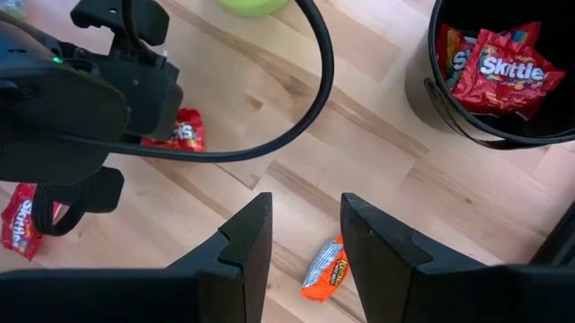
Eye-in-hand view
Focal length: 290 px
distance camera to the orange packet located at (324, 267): 30 centimeters
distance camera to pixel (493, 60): 25 centimeters
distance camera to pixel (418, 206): 31 centimeters
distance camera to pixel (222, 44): 33 centimeters
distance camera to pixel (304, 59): 32 centimeters
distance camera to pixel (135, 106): 23 centimeters
